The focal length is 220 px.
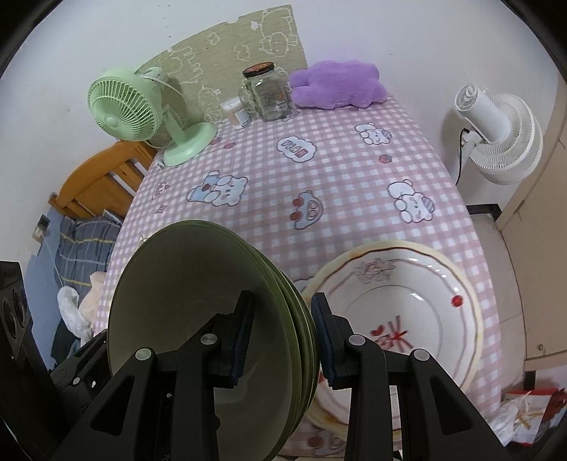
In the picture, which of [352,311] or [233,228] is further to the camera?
[233,228]

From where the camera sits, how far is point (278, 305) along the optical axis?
0.081 metres

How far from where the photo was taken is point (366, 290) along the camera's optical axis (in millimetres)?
204

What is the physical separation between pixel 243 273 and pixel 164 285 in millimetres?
60

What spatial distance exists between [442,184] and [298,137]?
0.288 meters

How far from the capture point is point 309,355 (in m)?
0.079

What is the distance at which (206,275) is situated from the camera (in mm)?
131

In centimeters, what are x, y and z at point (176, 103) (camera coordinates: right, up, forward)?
(-30.8, 40.9, 48.7)

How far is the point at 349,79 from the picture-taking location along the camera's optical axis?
364mm

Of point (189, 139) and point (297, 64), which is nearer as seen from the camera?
point (297, 64)

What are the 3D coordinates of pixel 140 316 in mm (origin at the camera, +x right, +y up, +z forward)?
(-97, -50, 120)

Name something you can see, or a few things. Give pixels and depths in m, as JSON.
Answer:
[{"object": "white plates", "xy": [400, 311], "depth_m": 0.189}, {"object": "stacked green bowls", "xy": [183, 283], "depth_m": 0.134}]

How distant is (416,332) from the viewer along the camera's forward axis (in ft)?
0.573

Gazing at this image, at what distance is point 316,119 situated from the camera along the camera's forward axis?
0.422m

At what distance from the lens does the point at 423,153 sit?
12.09 inches

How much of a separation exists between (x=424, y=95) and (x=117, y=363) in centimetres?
80.3

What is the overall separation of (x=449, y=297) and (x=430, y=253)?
5.0cm

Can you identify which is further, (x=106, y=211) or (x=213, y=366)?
(x=106, y=211)
